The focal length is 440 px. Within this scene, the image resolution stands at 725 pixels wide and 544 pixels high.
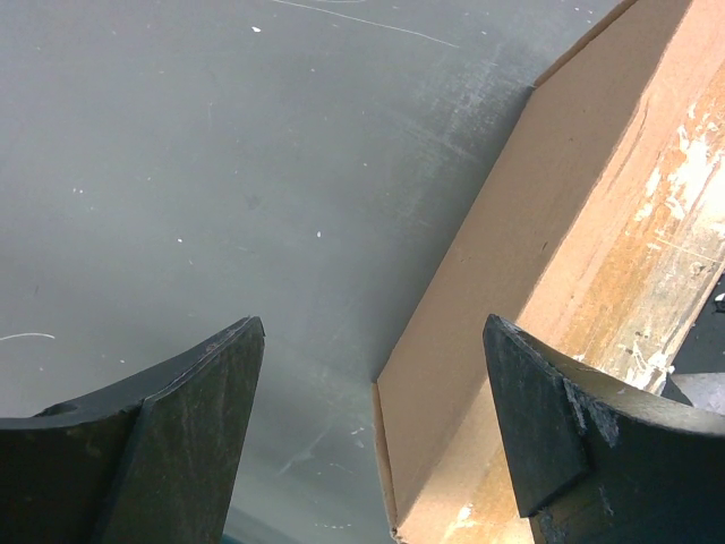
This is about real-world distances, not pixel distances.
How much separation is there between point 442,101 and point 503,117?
4.8cm

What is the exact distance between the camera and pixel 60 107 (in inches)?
13.12

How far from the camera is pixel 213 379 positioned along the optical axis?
4.16 inches

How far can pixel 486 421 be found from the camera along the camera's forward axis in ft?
0.522

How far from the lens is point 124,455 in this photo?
0.069 meters

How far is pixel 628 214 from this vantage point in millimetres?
155

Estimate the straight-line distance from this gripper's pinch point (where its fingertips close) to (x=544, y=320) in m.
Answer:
0.062

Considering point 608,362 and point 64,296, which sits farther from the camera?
point 64,296

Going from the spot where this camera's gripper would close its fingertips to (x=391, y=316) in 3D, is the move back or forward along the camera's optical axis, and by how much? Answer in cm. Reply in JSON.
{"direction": "forward", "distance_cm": 19.4}

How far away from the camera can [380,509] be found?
0.351 m

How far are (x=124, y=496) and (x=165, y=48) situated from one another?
0.352m

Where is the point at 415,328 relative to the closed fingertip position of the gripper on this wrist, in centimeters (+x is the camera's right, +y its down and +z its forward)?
(3.2, 1.9, 16.0)

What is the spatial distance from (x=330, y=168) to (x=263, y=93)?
0.076 metres

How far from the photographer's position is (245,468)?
34.8cm

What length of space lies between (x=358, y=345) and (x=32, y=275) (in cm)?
25.9

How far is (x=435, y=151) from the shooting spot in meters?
0.337

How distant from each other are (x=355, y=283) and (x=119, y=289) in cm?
18.3

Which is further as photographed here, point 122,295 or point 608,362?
point 122,295

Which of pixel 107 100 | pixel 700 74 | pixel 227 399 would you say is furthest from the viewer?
pixel 107 100

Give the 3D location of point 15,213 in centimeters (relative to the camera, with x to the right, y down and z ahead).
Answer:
(-27.2, -4.6, 33.7)

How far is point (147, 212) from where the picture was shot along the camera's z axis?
338 millimetres

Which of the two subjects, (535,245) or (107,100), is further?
(107,100)

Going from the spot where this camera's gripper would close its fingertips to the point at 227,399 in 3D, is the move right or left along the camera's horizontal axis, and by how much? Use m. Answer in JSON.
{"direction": "left", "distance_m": 0.038}

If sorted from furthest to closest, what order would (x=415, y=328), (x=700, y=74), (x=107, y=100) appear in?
(x=107, y=100) → (x=415, y=328) → (x=700, y=74)

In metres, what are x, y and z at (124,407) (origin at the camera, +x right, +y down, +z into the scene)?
(-0.041, 0.023, 0.074)

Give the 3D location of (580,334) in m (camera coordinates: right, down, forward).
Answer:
(0.076, 0.022, 0.158)

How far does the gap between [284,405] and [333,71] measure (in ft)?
0.849
